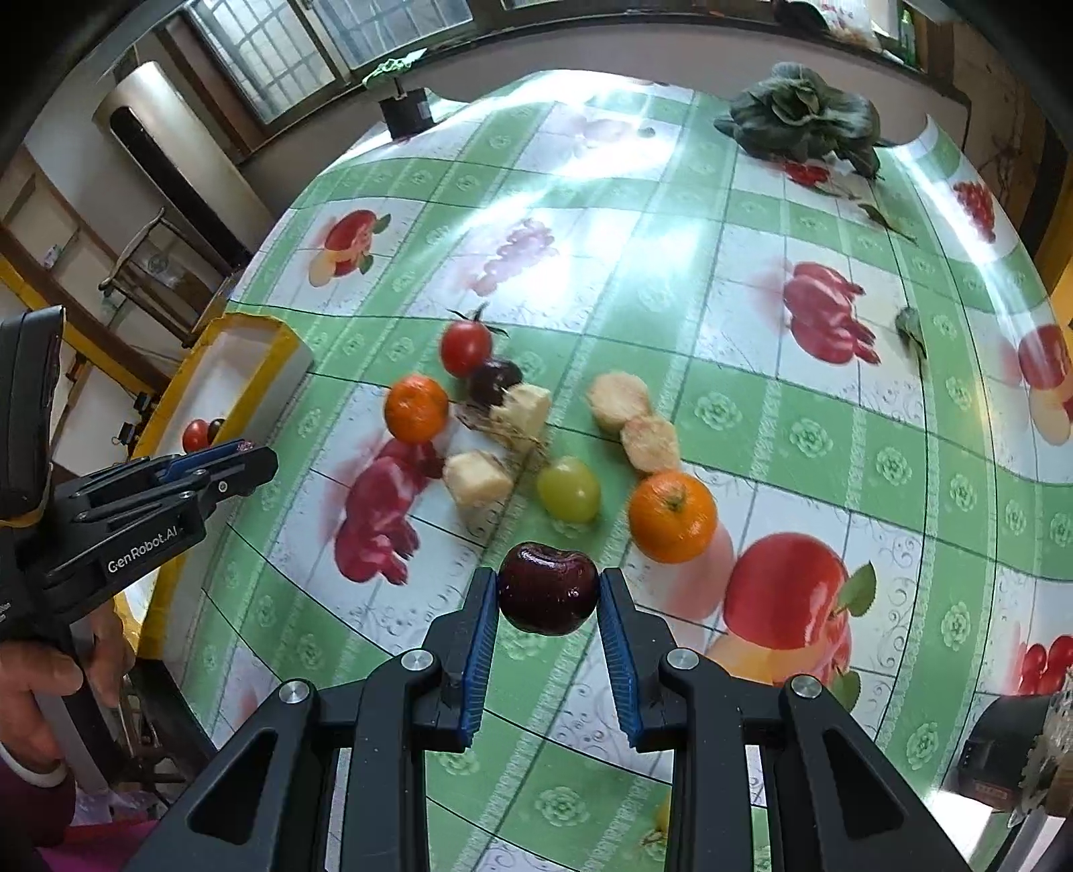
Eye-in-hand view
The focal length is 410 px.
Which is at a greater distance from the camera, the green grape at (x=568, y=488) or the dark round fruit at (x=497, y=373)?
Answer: dark round fruit
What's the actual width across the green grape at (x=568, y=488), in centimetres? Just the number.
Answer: 2.5
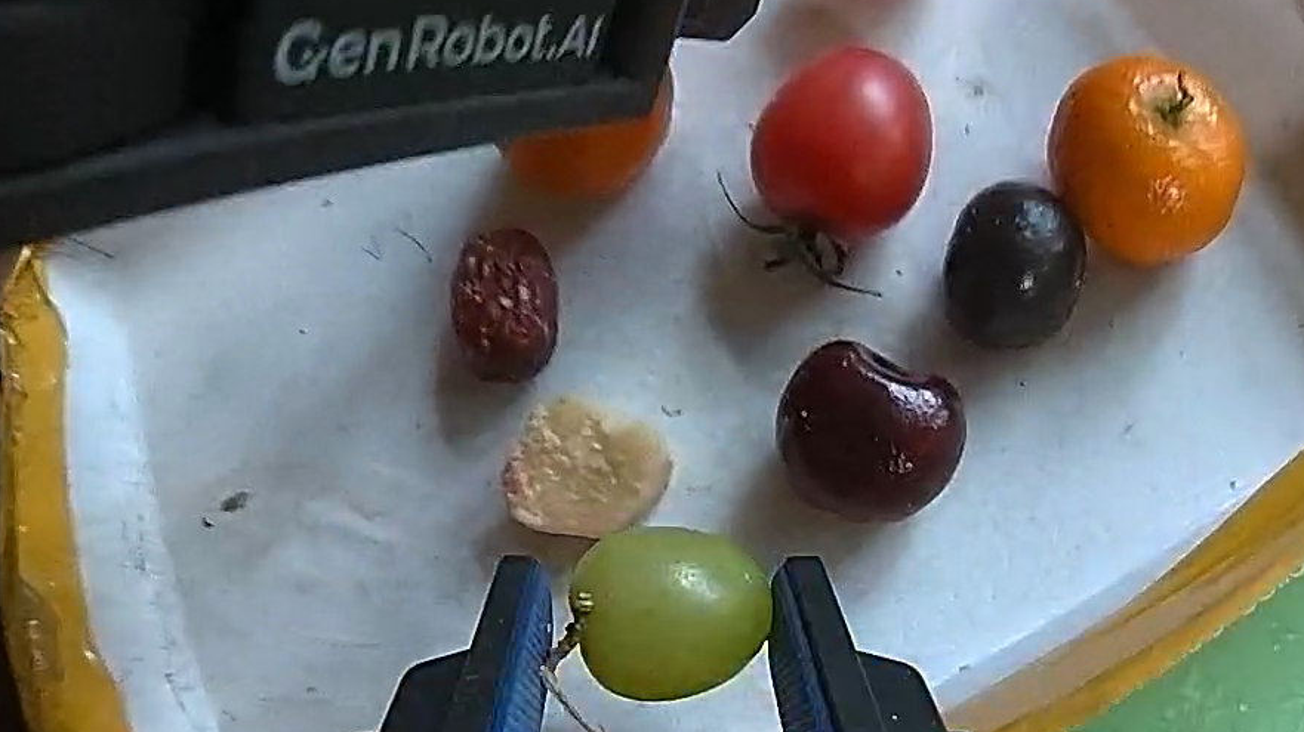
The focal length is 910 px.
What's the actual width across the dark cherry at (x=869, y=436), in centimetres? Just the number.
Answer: 2.9
